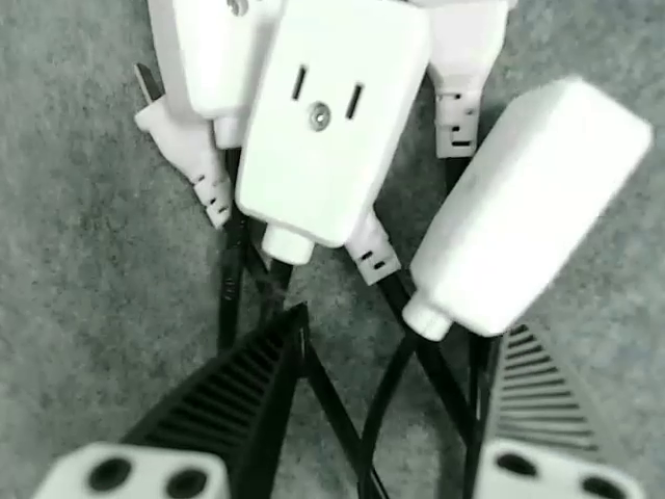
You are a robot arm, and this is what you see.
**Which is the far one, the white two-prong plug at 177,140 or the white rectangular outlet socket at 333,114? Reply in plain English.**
Comparing how far the white two-prong plug at 177,140 and the white rectangular outlet socket at 333,114 are from the camera, the farther is the white two-prong plug.

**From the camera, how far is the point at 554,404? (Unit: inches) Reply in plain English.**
The camera sees the point at 554,404 at a depth of 3.4in.

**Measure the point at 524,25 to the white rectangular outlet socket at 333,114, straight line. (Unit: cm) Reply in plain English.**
The actual distance between the point at 524,25 and the white rectangular outlet socket at 333,114 is close to 5.0cm.

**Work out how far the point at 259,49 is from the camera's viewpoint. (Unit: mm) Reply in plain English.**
The estimated depth of the point at 259,49 from the camera is 107mm.

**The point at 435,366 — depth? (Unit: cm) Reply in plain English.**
The point at 435,366 sits 11.8cm from the camera.

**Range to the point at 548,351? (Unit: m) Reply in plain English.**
Measured from the camera, the point at 548,351 is 0.100m away.

